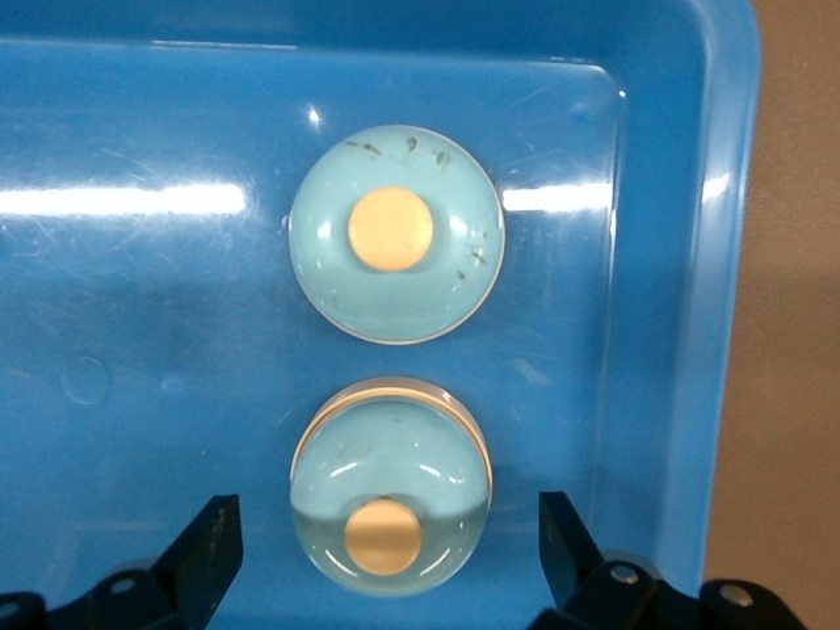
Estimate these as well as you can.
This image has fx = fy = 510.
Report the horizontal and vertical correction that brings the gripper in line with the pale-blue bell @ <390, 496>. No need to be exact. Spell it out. right: two millimetres; up: seventeen millimetres
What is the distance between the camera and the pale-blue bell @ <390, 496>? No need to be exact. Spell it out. one hundred thirty-one millimetres
